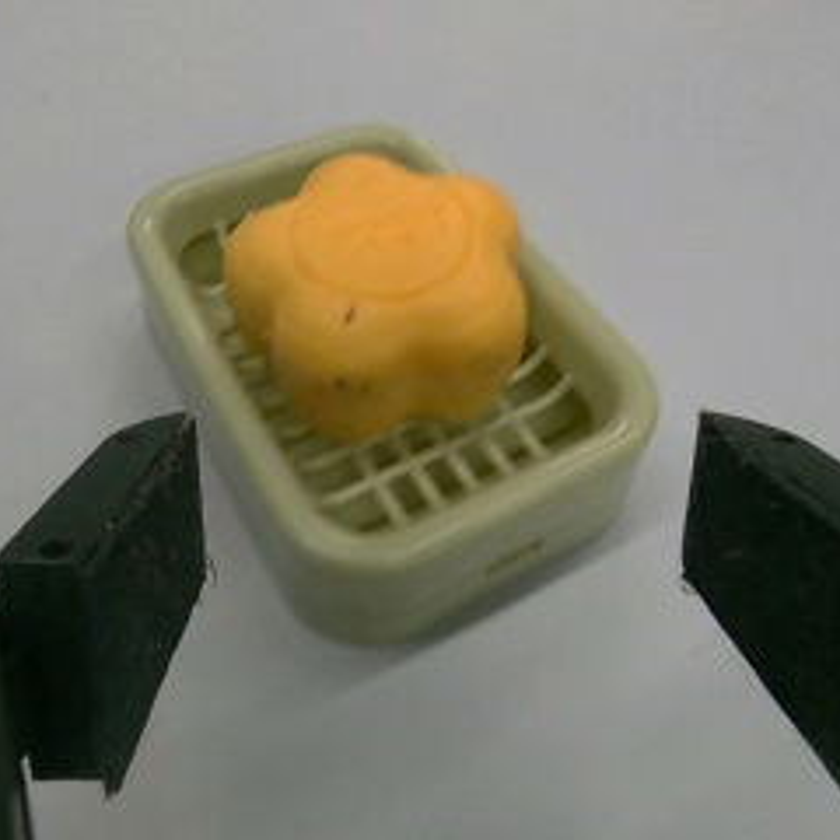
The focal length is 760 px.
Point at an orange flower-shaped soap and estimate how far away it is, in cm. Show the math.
Position in the image: (372, 267)
Edge pixels: (232, 309), (518, 281)
Size in pixels = sqrt((518 - 232)^2 + (309 - 281)^2) = 287 px
Physical size: about 5.8 cm
Depth = focal length * physical size / size in pixels = 760 * 5.8 / 287 = 15.4 cm
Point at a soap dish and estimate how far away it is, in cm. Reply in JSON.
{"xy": [411, 565], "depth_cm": 13.4}
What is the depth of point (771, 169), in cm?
25.1
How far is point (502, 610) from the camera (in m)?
0.159
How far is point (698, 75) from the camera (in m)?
0.286
